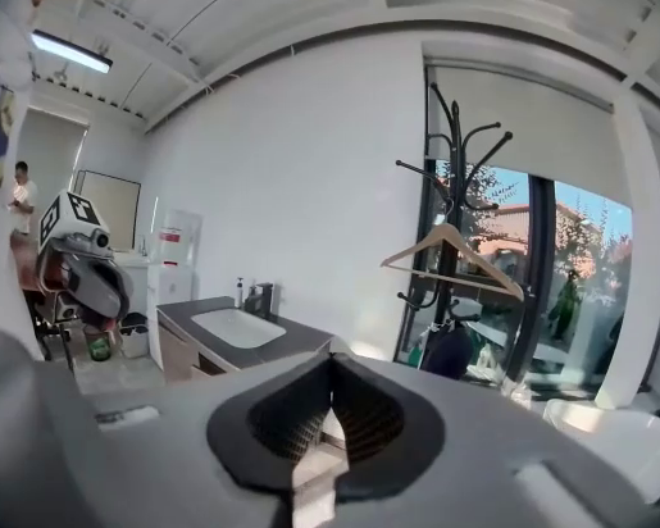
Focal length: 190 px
> Compute the depth of the surface at 403,247 in camera coordinates. Give it in mm.
~809 millimeters
> Judging from the image, how far is the surface at 290,123 from the surface at 359,231 (mm)?
~861 millimeters
> the camera and the surface at 390,306 less than 580 millimeters apart? True or false?
false
